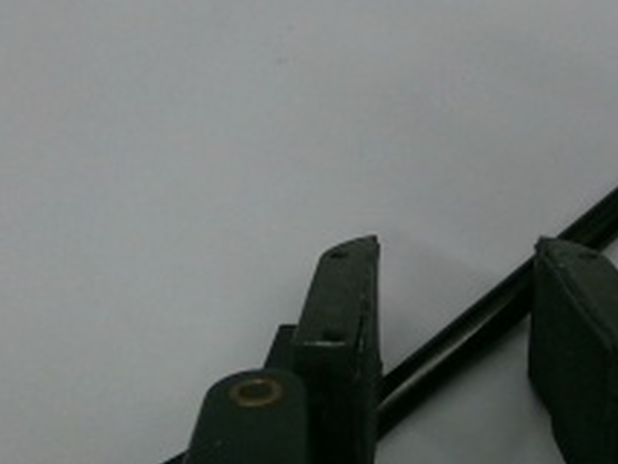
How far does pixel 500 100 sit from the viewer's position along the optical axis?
13.0 cm

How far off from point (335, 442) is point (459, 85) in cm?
9.0

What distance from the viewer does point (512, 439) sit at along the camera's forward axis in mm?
100

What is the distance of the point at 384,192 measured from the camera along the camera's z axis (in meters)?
0.124

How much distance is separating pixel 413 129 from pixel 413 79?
0.013 m

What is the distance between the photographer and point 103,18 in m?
0.155

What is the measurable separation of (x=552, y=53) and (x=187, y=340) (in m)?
0.097

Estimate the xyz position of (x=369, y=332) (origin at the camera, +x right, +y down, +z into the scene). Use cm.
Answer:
(0.8, 1.3, 8.0)

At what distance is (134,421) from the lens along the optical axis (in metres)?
0.111

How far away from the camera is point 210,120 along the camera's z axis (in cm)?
13.8

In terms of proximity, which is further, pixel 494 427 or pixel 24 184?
pixel 24 184

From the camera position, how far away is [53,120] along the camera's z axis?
143mm

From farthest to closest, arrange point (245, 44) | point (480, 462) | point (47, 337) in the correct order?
point (245, 44), point (47, 337), point (480, 462)

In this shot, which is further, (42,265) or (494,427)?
(42,265)

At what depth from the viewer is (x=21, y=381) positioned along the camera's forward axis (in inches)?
4.60

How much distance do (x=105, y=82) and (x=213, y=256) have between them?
0.051m

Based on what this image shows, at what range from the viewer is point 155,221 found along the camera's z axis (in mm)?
128

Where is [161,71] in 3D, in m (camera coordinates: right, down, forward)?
(-0.032, -0.035, 0.145)

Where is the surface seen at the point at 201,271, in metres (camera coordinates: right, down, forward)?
(-0.019, 0.007, 0.122)

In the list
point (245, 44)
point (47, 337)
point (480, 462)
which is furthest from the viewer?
point (245, 44)
